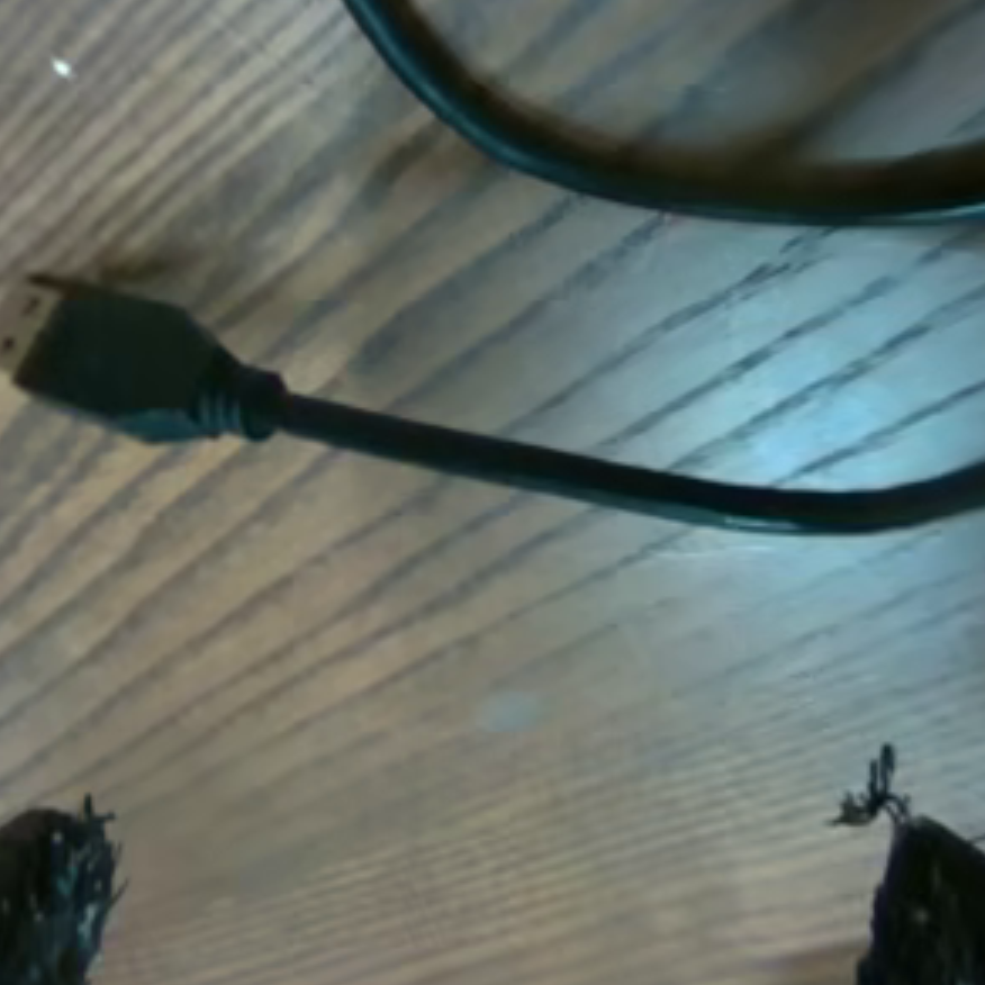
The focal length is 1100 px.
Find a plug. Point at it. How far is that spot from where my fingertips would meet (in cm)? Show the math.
Where the fingertips would meet: at (497, 872), depth ≈ 9.5 cm
Plug: at (109, 352), depth ≈ 13.1 cm
Forward = object depth - fingertip depth = 13.1 - 9.5 = 3.6 cm
Right of the fingertips ≈ -4.6 cm
Down from the fingertips ≈ -4.9 cm
Distance = sqrt(forward^2 + right^2 + down^2) = sqrt(3.6^2 + (-4.6)^2 + (-4.9)^2) = 7.6 cm
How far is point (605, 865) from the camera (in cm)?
21.0
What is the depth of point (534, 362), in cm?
14.1
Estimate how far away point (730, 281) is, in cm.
12.9
